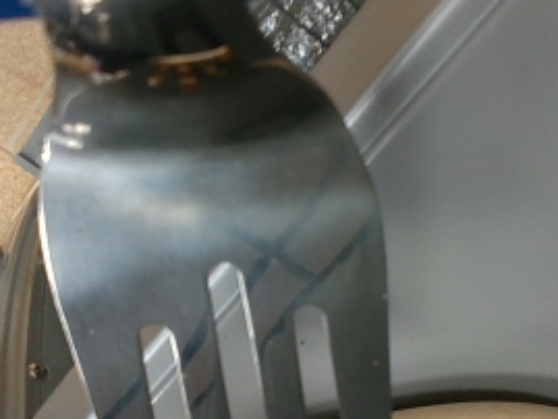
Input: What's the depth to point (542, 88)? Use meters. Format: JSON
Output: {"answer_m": 0.139}
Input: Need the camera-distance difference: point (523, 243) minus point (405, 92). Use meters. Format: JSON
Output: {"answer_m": 0.022}
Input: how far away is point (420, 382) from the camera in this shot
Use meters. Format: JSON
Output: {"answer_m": 0.179}
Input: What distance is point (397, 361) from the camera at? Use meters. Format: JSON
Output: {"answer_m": 0.175}
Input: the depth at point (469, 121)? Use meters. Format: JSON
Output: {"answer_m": 0.142}
